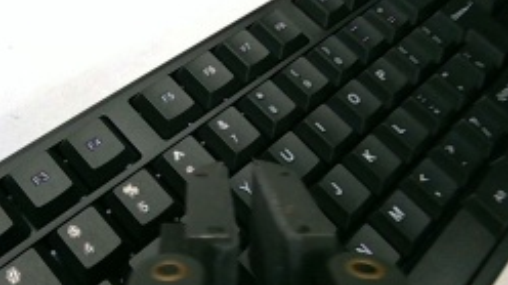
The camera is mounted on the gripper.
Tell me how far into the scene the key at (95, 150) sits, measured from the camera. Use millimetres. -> Around 133 mm.
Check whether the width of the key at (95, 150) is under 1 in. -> Yes.
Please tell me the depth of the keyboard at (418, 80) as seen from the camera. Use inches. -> Around 6.9 in.
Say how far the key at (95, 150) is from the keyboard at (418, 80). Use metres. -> Around 0.129 m.
